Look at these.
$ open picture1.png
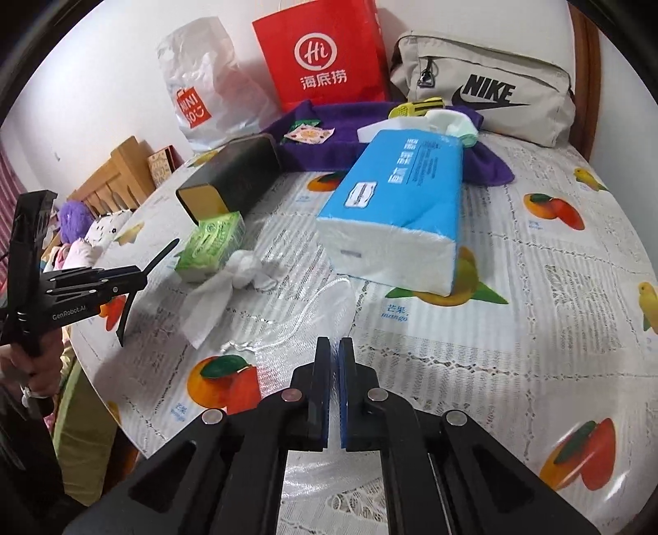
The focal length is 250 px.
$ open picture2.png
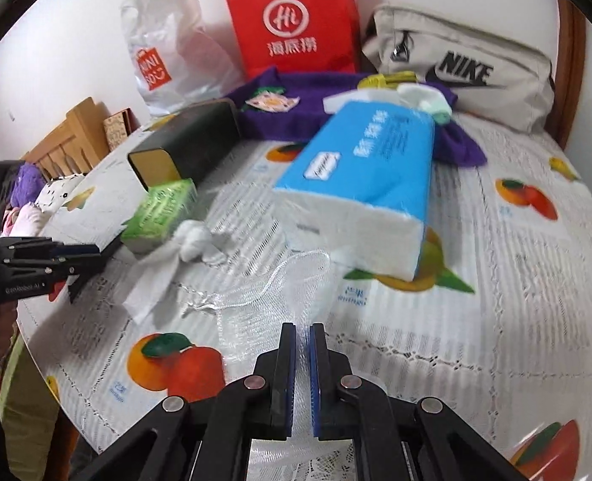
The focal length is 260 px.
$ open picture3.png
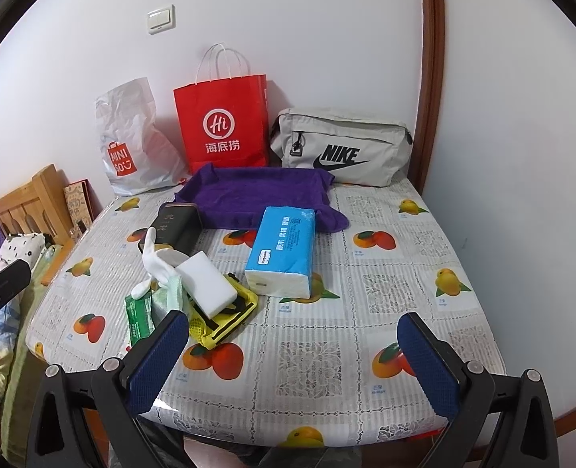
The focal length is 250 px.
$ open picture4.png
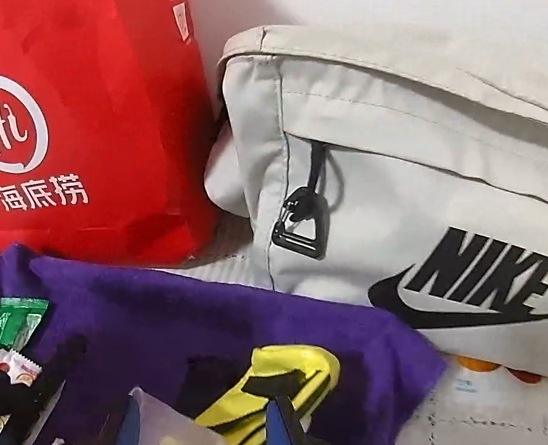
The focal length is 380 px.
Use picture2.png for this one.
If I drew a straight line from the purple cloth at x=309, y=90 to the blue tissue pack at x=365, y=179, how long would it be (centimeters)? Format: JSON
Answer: {"value_cm": 36.8}
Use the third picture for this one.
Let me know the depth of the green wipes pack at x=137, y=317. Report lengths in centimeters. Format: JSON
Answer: {"value_cm": 30.3}
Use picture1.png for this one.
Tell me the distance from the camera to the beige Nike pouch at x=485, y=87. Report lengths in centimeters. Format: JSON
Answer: {"value_cm": 26.5}
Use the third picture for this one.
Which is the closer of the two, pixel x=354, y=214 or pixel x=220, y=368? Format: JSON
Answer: {"value": "pixel x=220, y=368"}
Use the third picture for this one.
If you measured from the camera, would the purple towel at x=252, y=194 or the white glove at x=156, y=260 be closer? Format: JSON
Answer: {"value": "white glove"}
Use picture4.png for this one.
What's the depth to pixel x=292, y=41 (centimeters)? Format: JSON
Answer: {"value_cm": 18.2}
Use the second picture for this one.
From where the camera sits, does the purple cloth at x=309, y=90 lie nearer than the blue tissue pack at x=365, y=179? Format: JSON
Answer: {"value": false}
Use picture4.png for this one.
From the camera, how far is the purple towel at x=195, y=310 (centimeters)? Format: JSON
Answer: {"value_cm": 24.6}
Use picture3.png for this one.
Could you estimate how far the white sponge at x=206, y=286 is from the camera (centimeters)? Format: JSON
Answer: {"value_cm": 30.2}
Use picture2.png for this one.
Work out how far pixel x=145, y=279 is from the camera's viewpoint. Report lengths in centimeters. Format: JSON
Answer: {"value_cm": 17.6}
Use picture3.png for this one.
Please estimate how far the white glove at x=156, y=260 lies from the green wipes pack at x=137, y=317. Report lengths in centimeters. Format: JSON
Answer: {"value_cm": 9.9}
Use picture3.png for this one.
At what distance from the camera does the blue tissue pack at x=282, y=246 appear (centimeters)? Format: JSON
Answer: {"value_cm": 35.5}
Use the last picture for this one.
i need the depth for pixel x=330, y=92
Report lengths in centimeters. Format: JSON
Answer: {"value_cm": 18.7}
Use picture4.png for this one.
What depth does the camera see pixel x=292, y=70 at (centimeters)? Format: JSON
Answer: {"value_cm": 19.0}
